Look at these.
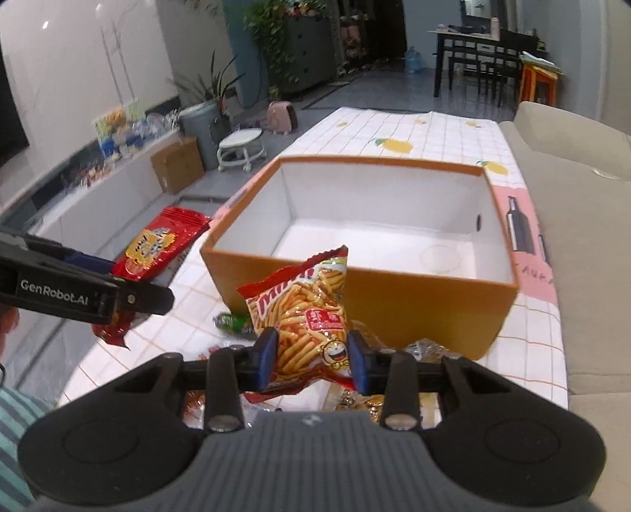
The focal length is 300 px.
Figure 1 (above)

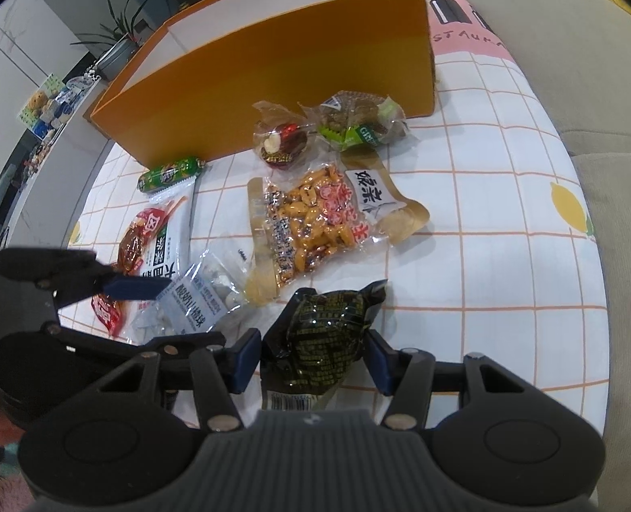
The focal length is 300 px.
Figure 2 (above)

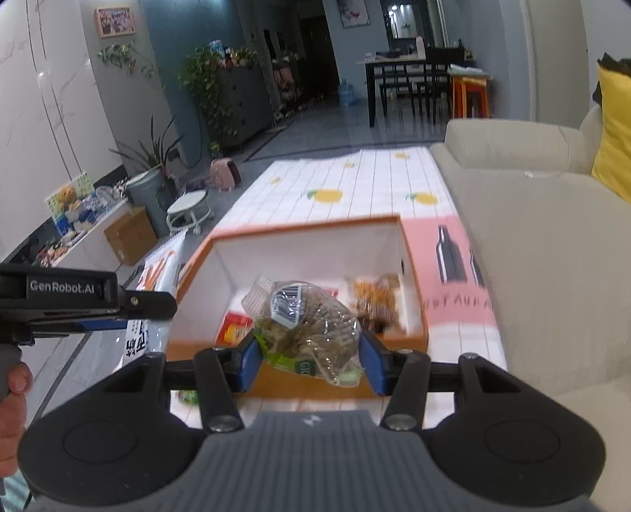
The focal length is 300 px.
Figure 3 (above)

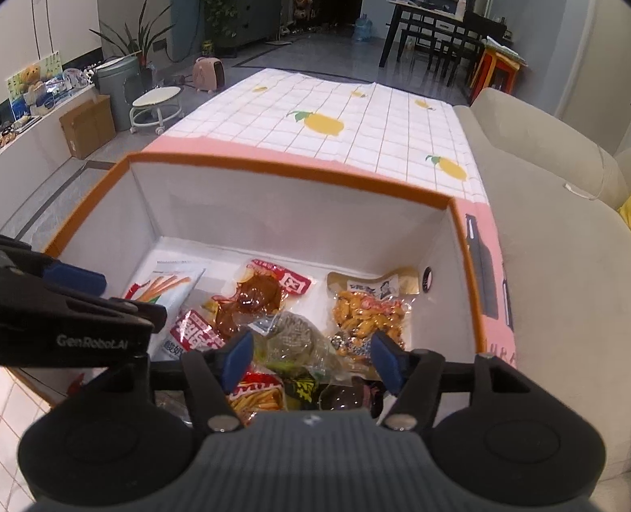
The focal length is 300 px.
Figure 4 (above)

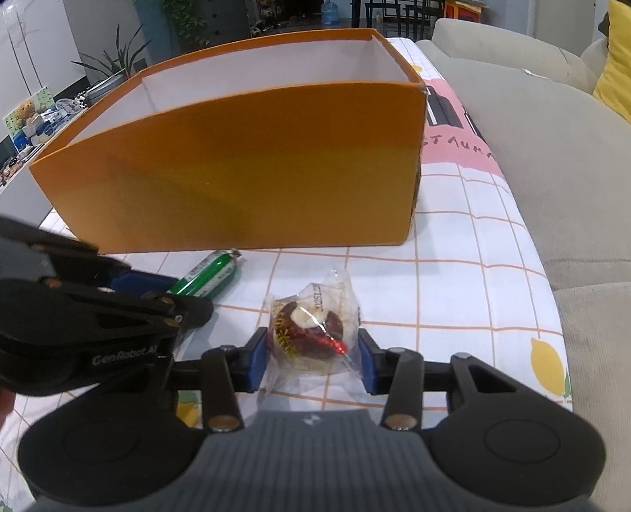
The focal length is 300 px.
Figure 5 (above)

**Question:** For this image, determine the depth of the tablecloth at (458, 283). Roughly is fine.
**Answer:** 0.18 m

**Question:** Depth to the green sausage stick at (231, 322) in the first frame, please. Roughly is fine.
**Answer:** 0.33 m

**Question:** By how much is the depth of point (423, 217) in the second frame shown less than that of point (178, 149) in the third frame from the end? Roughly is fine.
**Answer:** 2.32 m

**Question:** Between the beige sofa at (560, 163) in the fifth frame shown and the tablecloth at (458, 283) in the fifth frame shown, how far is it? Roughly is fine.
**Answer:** 0.28 m

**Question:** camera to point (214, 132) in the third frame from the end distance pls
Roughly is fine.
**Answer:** 2.90 m

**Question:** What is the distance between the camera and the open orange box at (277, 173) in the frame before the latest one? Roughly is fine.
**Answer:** 0.23 m

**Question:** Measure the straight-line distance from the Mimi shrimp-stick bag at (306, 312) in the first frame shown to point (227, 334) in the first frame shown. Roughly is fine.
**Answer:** 0.23 m

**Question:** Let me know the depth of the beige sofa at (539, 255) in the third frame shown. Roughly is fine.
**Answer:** 0.44 m

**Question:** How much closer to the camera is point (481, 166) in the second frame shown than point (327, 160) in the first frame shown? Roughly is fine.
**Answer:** 0.22 m

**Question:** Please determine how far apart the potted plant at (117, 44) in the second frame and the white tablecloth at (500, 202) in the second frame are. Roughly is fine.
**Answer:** 1.97 m

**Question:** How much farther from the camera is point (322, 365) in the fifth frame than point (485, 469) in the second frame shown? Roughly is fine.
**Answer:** 0.08 m

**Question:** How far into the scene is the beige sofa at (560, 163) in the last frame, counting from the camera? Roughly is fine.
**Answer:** 0.28 m

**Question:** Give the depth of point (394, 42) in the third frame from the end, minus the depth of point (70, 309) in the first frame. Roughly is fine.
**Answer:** 3.90 m

